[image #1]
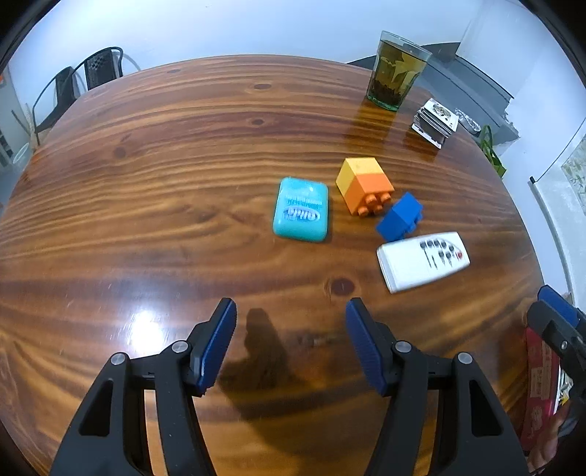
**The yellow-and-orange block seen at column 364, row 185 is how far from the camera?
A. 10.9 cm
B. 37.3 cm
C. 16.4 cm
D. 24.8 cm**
C.

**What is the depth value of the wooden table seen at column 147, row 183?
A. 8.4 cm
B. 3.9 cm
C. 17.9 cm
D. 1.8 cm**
C.

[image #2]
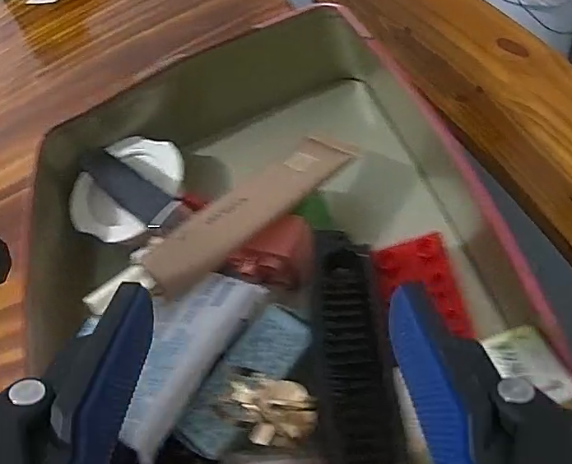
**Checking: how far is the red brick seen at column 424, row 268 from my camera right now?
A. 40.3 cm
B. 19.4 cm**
B.

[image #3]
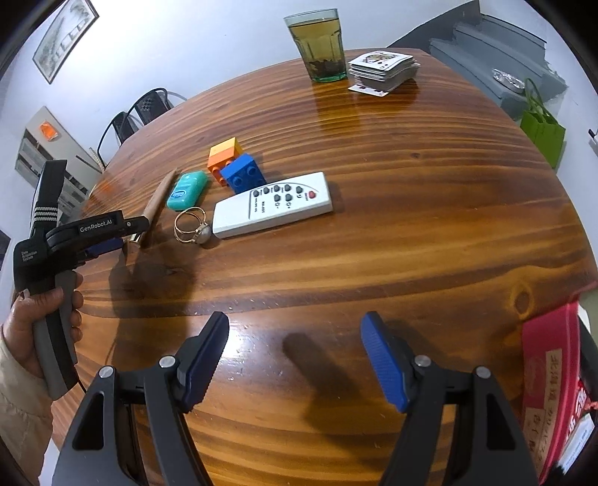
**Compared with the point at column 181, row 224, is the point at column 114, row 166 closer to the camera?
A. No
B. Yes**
A.

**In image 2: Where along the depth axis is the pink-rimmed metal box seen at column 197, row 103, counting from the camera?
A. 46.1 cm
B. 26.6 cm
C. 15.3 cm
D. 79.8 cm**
B.

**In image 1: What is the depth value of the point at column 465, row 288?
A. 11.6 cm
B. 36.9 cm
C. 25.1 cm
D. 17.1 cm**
D.

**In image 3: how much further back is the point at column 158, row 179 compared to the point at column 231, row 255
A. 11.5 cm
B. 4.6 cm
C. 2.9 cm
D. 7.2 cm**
A.

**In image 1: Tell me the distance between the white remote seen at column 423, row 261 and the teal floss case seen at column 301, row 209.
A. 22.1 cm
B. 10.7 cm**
B.

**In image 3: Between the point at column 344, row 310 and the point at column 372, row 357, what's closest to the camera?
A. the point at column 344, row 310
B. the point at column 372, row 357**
B.

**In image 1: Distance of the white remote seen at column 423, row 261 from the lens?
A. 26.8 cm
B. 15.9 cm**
B.

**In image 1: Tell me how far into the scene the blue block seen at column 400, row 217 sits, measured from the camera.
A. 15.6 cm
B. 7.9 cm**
A.

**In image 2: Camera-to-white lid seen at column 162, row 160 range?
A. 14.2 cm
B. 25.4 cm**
B.

